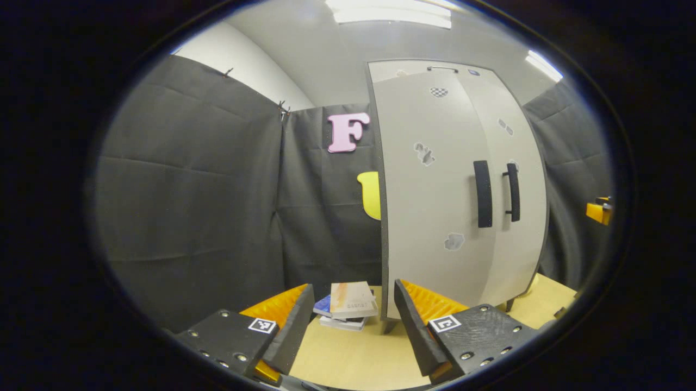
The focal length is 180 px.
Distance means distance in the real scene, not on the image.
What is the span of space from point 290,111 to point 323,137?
56.7 centimetres

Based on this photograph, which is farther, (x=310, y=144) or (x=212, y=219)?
(x=310, y=144)

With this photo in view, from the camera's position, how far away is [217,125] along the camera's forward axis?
27.64 inches

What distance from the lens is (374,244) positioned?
1.095 m

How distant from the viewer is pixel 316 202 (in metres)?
1.166

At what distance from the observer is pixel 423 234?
40.0 centimetres

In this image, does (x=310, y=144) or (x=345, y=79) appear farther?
(x=345, y=79)

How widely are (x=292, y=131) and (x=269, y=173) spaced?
0.492m

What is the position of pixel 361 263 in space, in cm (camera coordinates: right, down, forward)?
(8.6, 49.0, 107.4)

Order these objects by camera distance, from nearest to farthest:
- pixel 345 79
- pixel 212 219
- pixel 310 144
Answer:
pixel 212 219 → pixel 310 144 → pixel 345 79

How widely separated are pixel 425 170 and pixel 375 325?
70.4 centimetres

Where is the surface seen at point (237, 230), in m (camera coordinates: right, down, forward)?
(-0.597, 0.199, 0.784)

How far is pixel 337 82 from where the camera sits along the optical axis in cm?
256.0

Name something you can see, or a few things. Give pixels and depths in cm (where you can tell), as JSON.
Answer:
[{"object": "desk", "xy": [353, 358]}, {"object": "shoe cabinet", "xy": [462, 184], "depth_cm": 35.3}]

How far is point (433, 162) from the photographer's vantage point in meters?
0.395

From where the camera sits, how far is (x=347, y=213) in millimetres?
1149

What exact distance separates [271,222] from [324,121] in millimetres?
991

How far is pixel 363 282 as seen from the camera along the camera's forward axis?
0.848 m
